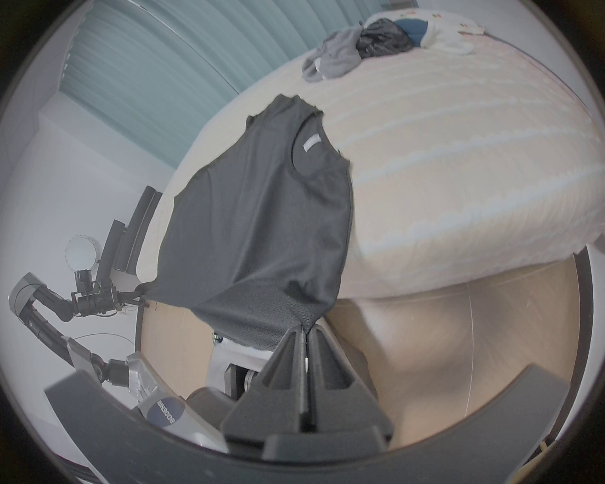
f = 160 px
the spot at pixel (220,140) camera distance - 0.566 m.
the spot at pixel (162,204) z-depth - 0.756 m.
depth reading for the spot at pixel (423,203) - 0.129 m.
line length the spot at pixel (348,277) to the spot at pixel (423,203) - 0.120 m.
